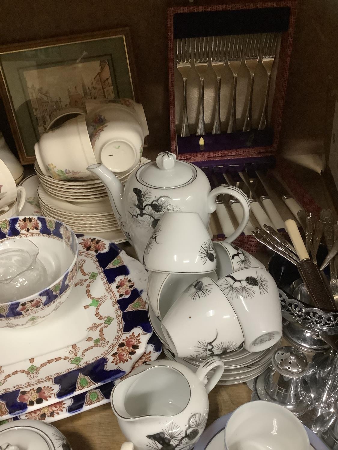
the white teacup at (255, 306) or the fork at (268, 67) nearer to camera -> The white teacup, by the look of it.
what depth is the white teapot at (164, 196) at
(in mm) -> It's 682 millimetres away.
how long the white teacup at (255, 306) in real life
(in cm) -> 9.4 centimetres or so.
